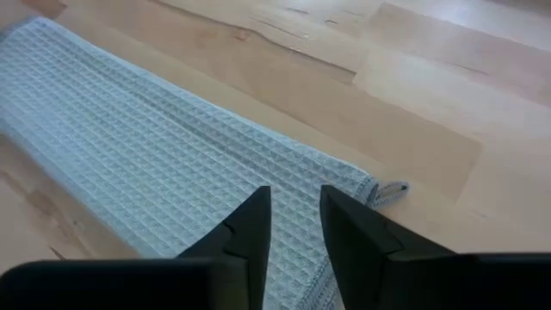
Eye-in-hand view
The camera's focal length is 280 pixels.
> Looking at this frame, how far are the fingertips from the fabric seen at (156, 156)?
0.140 metres
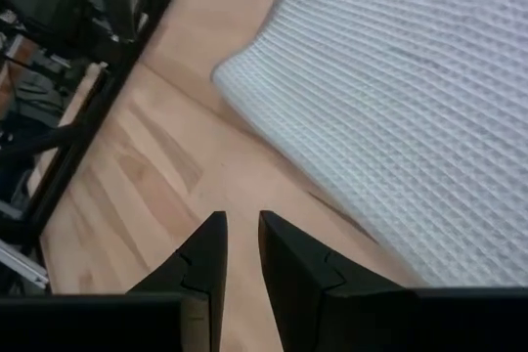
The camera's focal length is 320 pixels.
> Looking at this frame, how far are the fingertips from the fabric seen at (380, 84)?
0.197 metres
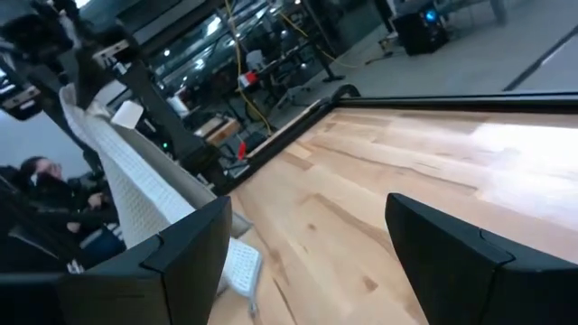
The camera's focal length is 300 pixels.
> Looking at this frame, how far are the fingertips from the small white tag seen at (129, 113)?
0.375 metres
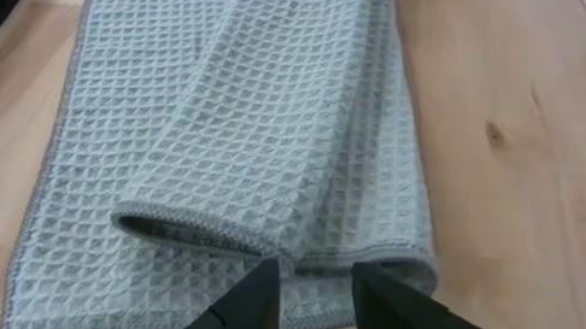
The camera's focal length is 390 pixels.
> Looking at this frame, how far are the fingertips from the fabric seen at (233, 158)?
0.061 metres
